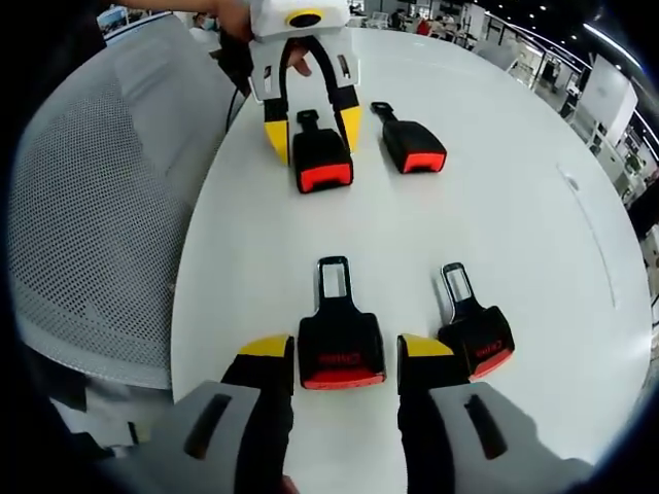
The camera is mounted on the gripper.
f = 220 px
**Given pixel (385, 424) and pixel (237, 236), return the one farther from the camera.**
pixel (237, 236)

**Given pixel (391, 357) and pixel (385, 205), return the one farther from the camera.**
pixel (385, 205)

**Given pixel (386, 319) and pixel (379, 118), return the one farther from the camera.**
pixel (379, 118)

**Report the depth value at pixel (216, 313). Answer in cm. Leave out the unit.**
14.4

